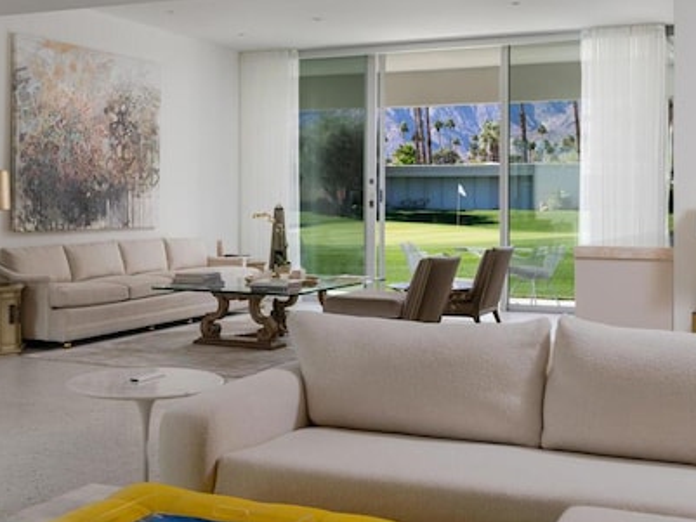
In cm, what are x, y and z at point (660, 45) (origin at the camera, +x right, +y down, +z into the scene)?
(317, -219, 984)

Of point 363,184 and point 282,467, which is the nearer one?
point 282,467

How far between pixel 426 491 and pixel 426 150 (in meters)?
9.12

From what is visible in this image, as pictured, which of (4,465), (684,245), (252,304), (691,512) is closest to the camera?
(691,512)

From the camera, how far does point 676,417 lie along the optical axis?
9.68 feet

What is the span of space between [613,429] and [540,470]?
33cm

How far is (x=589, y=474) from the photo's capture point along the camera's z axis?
279 cm

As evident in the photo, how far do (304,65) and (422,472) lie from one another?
939 centimetres

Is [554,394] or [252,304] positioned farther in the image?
[252,304]

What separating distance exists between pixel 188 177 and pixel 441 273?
4.43 meters

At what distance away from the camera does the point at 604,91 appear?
10.1 m

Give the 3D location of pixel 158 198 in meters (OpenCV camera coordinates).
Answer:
(-2.02, -0.67, 10.11)

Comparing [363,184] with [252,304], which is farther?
[363,184]

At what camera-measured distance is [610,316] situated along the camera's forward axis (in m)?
5.74

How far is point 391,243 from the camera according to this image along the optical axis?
459 inches

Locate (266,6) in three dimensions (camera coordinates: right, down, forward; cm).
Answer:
(-76, -239, 885)

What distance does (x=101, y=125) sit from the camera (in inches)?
360

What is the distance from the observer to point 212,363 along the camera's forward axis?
278 inches

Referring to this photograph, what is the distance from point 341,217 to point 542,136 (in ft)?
8.33

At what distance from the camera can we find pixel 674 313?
5466mm

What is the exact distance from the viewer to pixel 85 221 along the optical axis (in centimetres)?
898

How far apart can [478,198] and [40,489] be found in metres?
7.99

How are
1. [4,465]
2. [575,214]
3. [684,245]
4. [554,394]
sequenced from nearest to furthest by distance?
[554,394] < [4,465] < [684,245] < [575,214]
